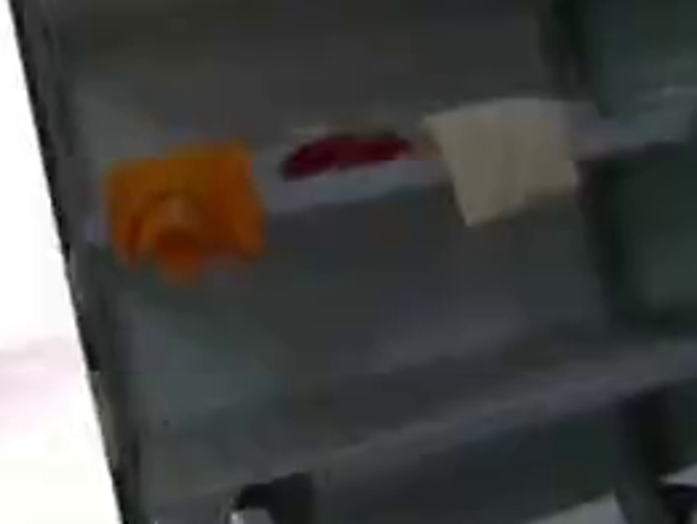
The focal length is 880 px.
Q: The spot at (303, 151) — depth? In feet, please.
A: 4.2
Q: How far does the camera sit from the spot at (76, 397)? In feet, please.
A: 5.4
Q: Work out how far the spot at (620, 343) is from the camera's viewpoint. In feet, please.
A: 4.8
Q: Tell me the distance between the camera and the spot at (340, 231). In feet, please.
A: 5.1
